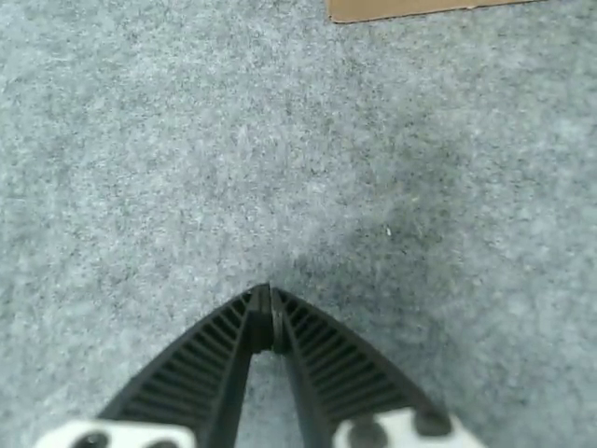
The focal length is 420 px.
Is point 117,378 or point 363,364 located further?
point 117,378

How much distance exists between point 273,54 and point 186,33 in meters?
0.044

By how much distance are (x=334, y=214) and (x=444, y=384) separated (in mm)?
73

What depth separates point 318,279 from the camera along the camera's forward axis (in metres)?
0.161

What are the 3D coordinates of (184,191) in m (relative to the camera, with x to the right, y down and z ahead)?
(-0.047, -0.013, 0.174)

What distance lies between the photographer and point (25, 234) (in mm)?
169

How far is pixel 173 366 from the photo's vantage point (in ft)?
0.303

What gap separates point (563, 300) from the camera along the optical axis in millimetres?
156

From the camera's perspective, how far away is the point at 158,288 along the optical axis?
0.161 meters

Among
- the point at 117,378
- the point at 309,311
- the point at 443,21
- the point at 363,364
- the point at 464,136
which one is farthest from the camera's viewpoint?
the point at 443,21

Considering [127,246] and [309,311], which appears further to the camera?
[127,246]

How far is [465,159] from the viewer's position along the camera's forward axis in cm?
17.6

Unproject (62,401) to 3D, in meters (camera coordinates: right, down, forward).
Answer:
(-0.083, 0.063, 0.149)

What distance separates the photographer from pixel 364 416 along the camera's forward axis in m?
0.077

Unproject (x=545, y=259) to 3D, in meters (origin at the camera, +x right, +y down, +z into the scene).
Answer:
(0.095, 0.013, 0.161)

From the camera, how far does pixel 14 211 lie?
0.567ft

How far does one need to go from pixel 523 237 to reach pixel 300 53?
0.409 feet

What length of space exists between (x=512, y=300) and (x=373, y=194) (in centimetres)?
6.5

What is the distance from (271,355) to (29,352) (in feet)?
0.293

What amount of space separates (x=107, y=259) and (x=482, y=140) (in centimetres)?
16.1

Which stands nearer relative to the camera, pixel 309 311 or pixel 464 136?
pixel 309 311

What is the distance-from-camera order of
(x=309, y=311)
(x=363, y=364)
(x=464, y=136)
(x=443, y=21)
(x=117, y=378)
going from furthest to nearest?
(x=443, y=21)
(x=464, y=136)
(x=117, y=378)
(x=309, y=311)
(x=363, y=364)

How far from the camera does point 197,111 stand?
0.186 metres
